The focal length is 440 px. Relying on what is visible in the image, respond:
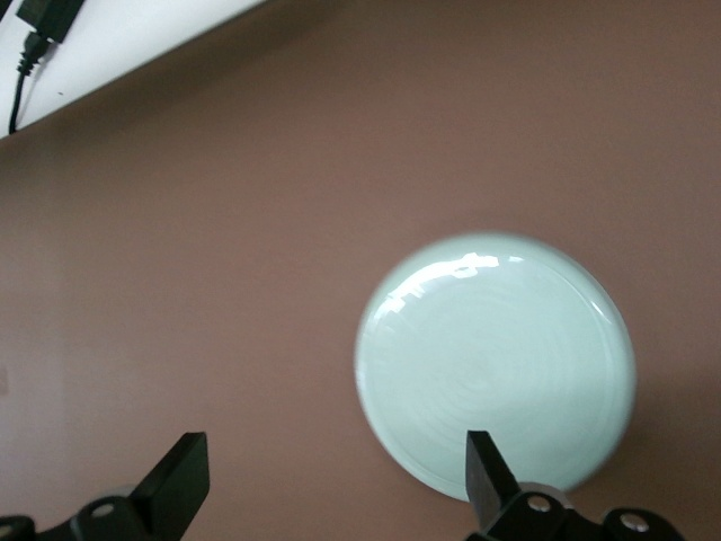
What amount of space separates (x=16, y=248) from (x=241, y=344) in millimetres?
315

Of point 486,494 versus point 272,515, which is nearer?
point 486,494

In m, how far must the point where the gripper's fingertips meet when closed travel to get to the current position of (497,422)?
0.151

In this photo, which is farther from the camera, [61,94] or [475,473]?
[61,94]

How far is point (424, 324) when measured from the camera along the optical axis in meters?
0.296

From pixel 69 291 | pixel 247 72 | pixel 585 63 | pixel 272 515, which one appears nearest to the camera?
pixel 585 63

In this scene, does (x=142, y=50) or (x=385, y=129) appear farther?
(x=142, y=50)

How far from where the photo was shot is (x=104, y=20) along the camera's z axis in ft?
1.545

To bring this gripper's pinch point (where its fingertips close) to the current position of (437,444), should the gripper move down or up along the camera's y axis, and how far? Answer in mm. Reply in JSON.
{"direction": "down", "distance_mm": 48}

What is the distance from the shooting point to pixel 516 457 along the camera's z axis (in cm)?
27.1

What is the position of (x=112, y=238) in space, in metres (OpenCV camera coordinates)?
(-0.249, -0.037, 0.428)

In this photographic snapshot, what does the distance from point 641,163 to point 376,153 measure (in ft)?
0.593

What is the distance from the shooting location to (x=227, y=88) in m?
0.399

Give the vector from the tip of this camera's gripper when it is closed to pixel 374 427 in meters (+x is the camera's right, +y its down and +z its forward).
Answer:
(0.018, 0.043, 0.138)

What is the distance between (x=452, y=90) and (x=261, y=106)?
0.547 feet

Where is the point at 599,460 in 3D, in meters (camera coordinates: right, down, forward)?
(0.140, 0.110, 0.256)

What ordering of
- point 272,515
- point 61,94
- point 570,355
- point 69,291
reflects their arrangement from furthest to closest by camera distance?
point 61,94
point 69,291
point 272,515
point 570,355

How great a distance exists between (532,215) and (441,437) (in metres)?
0.160

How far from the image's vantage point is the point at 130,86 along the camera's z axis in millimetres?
444

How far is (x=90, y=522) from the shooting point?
0.099m

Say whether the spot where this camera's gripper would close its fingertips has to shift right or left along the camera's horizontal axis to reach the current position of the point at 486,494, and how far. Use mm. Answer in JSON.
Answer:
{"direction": "right", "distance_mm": 45}

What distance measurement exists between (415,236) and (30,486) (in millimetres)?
447

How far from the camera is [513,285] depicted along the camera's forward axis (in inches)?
11.14

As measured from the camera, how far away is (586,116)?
0.290m

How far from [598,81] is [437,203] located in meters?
0.132

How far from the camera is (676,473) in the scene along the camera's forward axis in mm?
252

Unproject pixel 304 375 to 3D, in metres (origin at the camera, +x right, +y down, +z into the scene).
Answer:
(-0.046, 0.078, 0.340)
